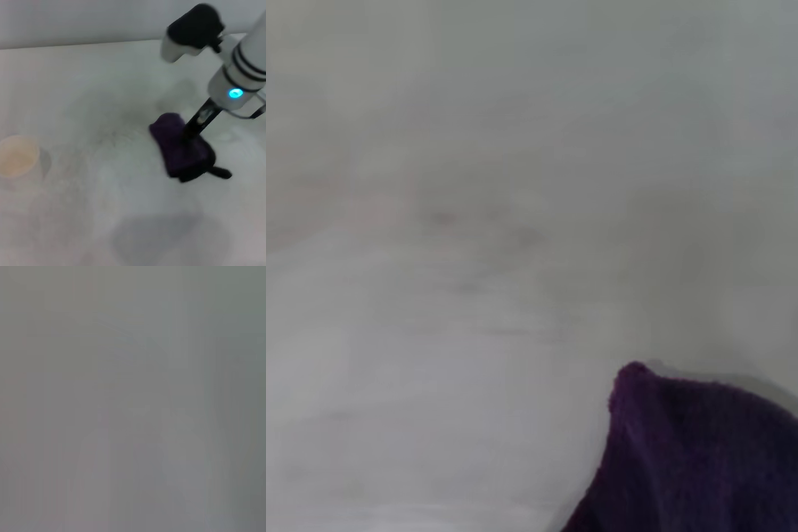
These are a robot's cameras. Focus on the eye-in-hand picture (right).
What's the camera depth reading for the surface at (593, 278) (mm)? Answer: 231
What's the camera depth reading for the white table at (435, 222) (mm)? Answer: 238
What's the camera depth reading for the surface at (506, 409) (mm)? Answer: 226
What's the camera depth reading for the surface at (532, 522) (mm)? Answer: 218
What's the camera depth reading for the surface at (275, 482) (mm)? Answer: 227
